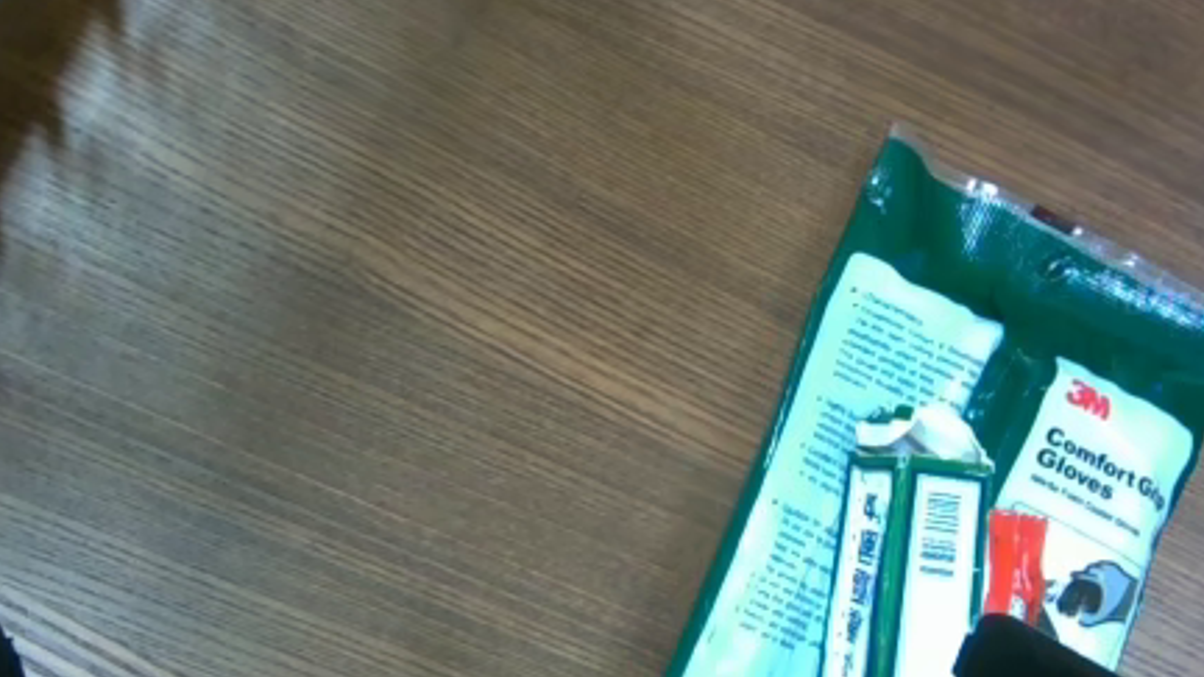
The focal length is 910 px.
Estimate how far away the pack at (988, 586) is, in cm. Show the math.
Real size: about 12.4 cm
Edges: (744, 486), (1123, 641)
Apparent size = sqrt((1123 - 744)^2 + (641 - 486)^2) = 409 px
Depth = focal length * real size / apparent size = 910 * 12.4 / 409 = 27.6 cm
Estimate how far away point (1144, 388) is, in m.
0.279
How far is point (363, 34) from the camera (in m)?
0.274
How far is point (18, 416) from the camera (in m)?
0.256
